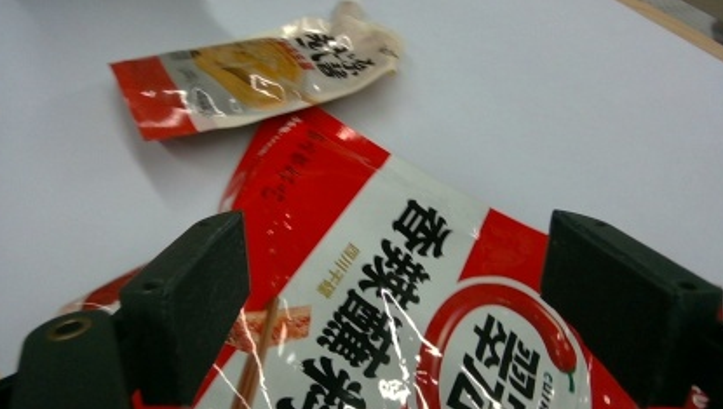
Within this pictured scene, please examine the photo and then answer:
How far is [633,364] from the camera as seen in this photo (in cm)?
7.1

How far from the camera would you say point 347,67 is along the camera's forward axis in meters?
0.219

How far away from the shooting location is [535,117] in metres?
0.242

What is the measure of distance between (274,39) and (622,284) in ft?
0.709

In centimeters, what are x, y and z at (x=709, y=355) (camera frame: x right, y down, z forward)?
(5.8, 2.5, 6.2)

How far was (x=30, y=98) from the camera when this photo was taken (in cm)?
19.3

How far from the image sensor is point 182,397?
67mm

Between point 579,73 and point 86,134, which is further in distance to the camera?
point 579,73

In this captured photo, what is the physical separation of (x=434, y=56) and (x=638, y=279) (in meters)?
0.225

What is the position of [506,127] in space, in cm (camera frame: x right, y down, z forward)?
(8.9, -4.7, 23.3)

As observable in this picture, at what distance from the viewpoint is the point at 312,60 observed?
0.211 meters

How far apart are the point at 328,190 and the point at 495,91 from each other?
0.152 metres

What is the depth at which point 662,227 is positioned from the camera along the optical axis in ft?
0.678

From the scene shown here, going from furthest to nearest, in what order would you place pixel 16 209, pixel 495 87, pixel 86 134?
pixel 495 87 → pixel 86 134 → pixel 16 209

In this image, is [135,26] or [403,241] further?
[135,26]

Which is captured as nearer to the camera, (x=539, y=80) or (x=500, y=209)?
(x=500, y=209)

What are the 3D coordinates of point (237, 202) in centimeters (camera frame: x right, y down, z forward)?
(-4.8, -0.1, 14.7)

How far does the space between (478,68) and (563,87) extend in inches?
2.46

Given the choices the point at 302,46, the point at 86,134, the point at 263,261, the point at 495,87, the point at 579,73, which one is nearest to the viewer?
the point at 263,261

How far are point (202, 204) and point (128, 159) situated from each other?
0.045 meters

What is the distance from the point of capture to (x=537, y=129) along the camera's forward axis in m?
0.236

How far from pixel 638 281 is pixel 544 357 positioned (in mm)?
92

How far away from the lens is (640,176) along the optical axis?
0.743 feet
